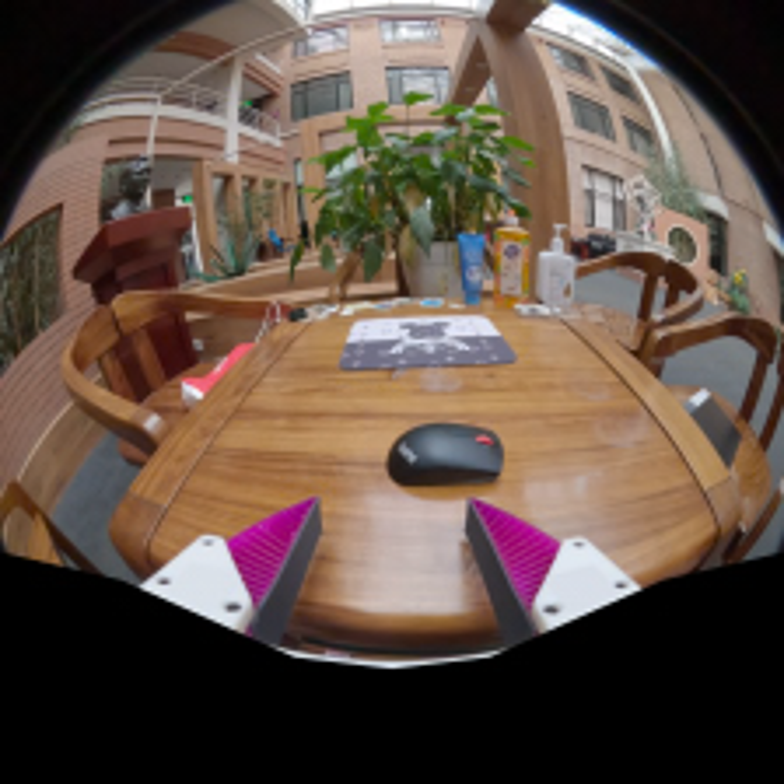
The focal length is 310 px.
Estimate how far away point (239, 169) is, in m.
4.40
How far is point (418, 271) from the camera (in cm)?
102.5
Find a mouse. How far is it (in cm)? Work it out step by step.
Location: (439, 453)
Edge pixels: (390, 455), (502, 455)
Span in pixels = 502 − 390 = 112 px
Real span ≈ 9.1 cm
Depth = focal length × real span / span in pixels = 310 × 9.1 / 112 = 25.2 cm
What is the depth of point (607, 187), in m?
4.51
